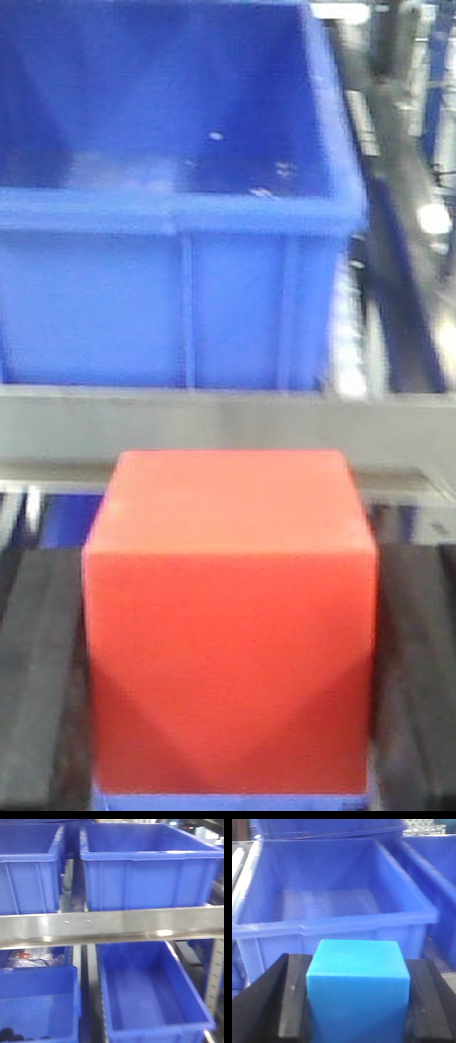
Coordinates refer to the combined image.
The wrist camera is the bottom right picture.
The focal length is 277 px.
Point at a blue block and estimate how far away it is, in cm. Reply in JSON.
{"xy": [358, 1011], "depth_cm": 9.7}
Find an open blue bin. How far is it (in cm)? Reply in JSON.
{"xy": [333, 907], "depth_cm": 82.9}
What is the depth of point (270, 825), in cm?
80.9
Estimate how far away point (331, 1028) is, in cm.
10.1
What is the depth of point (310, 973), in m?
0.09
